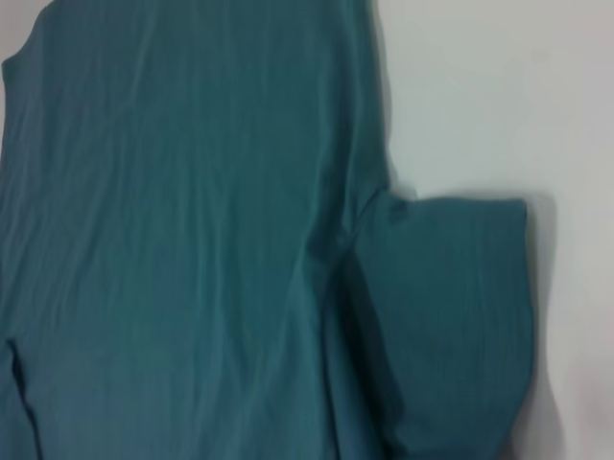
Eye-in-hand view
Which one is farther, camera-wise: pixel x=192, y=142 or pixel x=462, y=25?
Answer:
pixel x=192, y=142
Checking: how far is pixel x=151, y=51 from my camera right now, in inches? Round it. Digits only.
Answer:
20
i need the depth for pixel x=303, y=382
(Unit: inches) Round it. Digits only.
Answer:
12
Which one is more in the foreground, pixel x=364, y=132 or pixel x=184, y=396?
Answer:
pixel x=364, y=132
